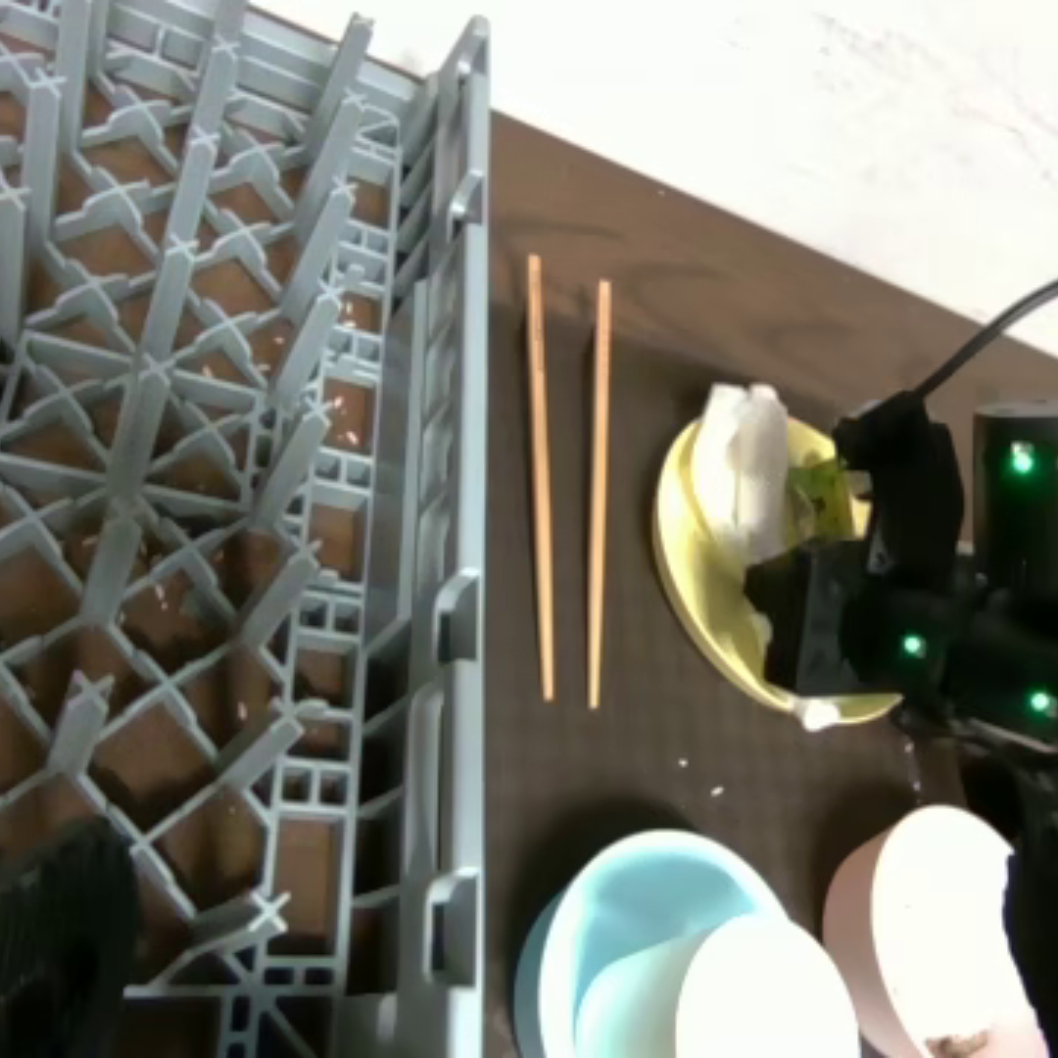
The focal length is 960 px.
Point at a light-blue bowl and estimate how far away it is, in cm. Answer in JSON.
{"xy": [665, 883], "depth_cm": 37.9}
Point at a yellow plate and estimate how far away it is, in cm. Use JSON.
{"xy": [712, 606], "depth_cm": 48.2}
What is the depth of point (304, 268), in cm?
40.6
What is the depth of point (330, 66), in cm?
48.6
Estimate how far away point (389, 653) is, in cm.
36.3
